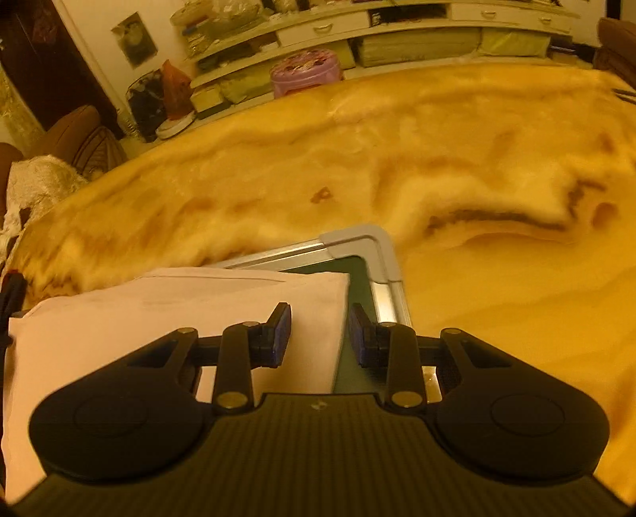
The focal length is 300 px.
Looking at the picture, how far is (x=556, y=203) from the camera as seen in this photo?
0.602 ft

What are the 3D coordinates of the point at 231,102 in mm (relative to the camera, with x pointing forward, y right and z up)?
(1388, -485, 781)

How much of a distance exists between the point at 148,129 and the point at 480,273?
184.7 cm

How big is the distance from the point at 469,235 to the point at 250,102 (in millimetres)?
1489

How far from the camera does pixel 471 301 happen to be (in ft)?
0.52

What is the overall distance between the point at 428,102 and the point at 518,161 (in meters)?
0.12

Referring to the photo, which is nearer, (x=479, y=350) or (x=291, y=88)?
(x=479, y=350)

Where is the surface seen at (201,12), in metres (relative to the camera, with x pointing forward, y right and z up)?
(1.022, -0.602, 1.177)

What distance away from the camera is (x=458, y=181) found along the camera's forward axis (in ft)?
0.72

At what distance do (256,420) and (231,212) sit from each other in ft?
0.79

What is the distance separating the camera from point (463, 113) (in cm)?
26.9

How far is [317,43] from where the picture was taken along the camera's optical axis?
45.87 inches

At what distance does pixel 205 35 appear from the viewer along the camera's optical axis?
44.22 inches

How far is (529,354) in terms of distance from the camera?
0.417ft

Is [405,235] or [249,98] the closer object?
[405,235]

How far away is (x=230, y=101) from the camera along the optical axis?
138.1 centimetres

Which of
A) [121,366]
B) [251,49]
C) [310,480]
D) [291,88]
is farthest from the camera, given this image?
[251,49]

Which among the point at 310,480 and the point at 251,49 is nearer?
the point at 310,480

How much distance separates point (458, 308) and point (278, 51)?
1461 millimetres

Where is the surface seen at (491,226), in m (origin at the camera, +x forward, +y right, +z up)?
(0.189, 0.122, 0.017)

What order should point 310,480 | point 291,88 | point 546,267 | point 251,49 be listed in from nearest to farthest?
point 310,480
point 546,267
point 291,88
point 251,49

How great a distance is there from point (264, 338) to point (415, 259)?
0.13 m

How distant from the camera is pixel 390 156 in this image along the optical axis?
0.847ft
